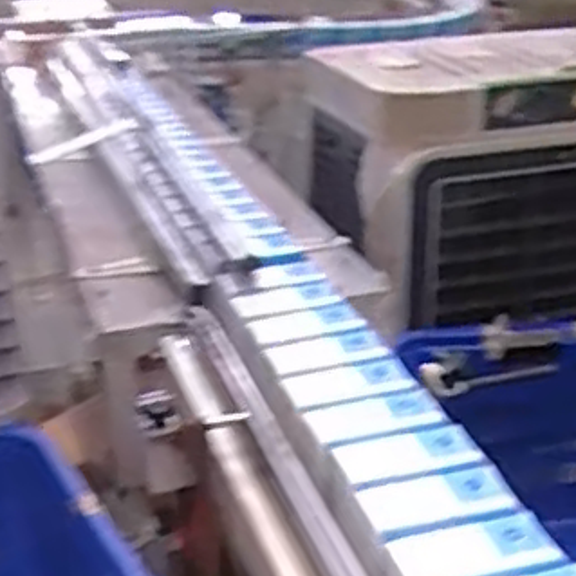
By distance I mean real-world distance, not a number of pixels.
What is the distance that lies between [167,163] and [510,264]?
584mm

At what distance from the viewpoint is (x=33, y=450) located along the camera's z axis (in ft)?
4.35

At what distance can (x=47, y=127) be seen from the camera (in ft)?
8.84

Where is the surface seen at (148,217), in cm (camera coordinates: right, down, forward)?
(-20.0, -10.1, 147.6)

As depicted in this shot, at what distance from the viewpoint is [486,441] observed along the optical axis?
1.74 m

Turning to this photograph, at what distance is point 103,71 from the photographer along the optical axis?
219.8cm

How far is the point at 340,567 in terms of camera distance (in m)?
0.82

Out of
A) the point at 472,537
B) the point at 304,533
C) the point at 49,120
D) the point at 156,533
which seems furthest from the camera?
the point at 49,120

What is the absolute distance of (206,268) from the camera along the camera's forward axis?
49.97 inches

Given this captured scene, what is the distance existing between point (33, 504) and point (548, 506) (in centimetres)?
88.9

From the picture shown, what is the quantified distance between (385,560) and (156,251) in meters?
0.78

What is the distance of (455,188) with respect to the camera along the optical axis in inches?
63.23

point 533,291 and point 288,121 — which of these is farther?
point 288,121

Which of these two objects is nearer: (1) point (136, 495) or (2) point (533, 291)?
(1) point (136, 495)

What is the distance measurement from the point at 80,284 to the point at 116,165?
0.37m

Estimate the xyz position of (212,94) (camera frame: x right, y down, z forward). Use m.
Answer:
(-0.201, -0.512, 2.729)

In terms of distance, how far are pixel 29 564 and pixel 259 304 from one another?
512 millimetres

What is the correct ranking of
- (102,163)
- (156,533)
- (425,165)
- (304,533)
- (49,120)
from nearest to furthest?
(304,533) → (156,533) → (425,165) → (102,163) → (49,120)

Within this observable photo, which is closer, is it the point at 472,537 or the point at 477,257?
the point at 472,537

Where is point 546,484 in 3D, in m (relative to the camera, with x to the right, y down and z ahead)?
(0.444, 0.338, 1.731)

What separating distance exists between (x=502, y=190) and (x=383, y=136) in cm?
22.6

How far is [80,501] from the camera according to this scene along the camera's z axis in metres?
1.19

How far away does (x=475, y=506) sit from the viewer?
31.41 inches
